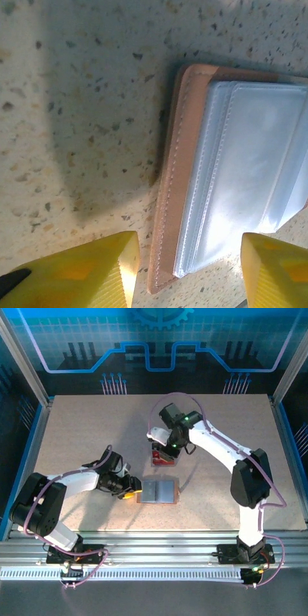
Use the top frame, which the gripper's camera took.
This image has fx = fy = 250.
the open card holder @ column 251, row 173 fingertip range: 0.046 metres.
